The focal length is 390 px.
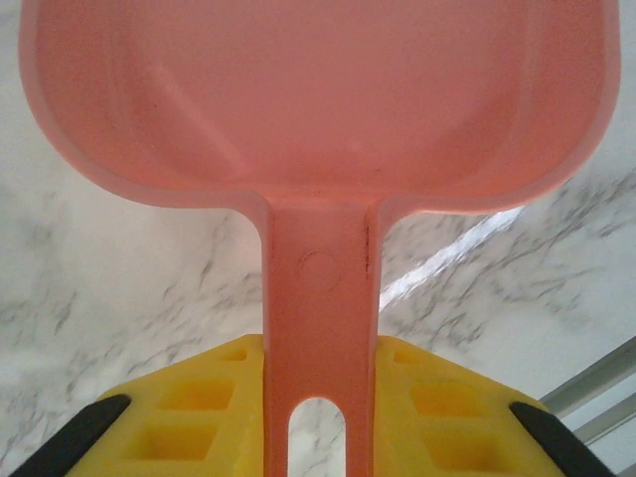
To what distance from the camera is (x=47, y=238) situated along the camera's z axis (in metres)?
0.14

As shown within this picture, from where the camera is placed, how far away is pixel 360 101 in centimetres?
11.8

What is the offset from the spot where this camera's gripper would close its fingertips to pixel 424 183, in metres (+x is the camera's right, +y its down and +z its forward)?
(0.032, -0.046, 0.024)

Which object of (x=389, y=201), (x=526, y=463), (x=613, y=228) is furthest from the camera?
(x=613, y=228)

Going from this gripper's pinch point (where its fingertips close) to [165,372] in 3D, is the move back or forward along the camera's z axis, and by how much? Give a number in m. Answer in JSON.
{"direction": "back", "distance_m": 0.020}

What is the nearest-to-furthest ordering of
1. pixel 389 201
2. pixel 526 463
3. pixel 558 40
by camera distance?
pixel 526 463 → pixel 389 201 → pixel 558 40

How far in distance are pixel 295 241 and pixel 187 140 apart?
0.06 metres

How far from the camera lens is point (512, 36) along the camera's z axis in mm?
117

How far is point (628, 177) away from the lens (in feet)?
0.47

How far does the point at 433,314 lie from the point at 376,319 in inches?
2.80

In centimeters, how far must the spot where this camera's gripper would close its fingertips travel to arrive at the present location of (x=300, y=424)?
7.2

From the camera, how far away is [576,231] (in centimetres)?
14.6

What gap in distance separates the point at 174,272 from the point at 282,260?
71 mm

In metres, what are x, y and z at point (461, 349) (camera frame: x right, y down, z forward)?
(0.056, 0.044, 0.151)

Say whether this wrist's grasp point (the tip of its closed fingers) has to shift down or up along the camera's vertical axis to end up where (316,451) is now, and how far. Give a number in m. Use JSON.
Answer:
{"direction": "down", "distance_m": 0.056}

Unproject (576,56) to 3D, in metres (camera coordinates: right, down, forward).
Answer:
(0.066, -0.046, 0.097)

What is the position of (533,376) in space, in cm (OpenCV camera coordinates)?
(8.7, 5.6, 15.5)

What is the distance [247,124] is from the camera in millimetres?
118

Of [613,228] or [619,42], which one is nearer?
[619,42]

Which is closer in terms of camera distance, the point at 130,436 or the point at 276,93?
the point at 130,436

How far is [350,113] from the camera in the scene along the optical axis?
0.389 ft

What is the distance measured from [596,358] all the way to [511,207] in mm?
117

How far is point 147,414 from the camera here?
6.2 centimetres

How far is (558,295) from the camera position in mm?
150

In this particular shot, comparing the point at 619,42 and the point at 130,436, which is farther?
the point at 619,42

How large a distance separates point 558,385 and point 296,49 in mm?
162
